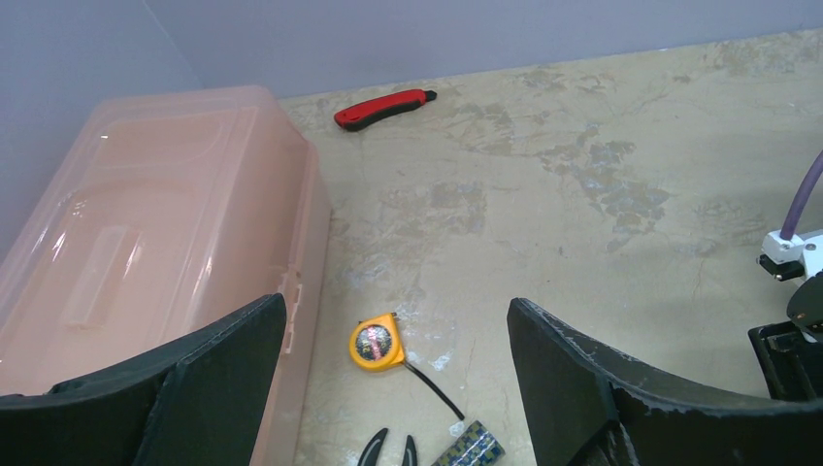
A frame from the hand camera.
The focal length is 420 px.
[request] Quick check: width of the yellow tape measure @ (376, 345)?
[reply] Approximately 56 mm
